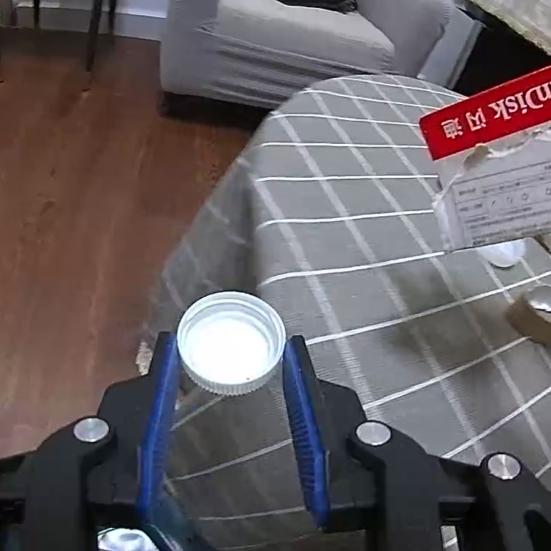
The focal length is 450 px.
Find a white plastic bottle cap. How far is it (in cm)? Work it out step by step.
Pixel: (231, 338)
Edge pixels: (231, 291), (231, 395)
Size in pixels = 395 - 291 = 104 px
Actual size ≈ 3.2 cm
Distance = focal length * actual size / size in pixels = 450 * 3.2 / 104 = 13.8 cm
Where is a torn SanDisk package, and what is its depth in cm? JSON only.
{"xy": [520, 152], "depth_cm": 11.0}
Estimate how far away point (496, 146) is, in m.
0.140
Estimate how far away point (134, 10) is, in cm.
151.5
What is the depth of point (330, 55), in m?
1.033
